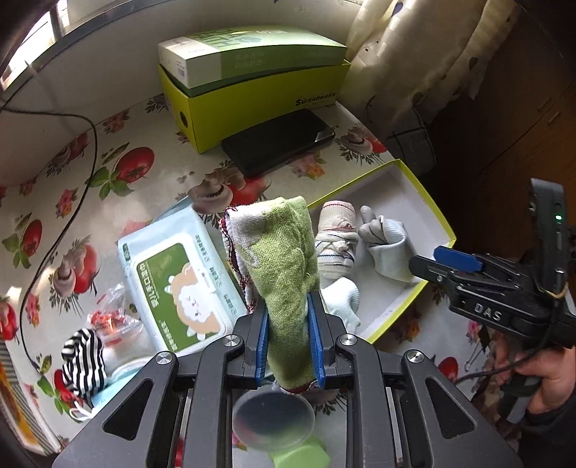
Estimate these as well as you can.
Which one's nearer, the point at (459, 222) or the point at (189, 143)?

The point at (189, 143), it seems.

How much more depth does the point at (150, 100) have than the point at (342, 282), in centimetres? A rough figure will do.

The gap is 8 cm.

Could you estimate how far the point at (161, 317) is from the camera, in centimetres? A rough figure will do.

About 15 cm from the camera.

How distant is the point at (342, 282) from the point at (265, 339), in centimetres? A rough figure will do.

I'd say 14 cm.

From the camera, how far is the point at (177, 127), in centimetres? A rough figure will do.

29 cm or so.

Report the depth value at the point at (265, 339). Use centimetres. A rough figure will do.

Looks like 9 cm.

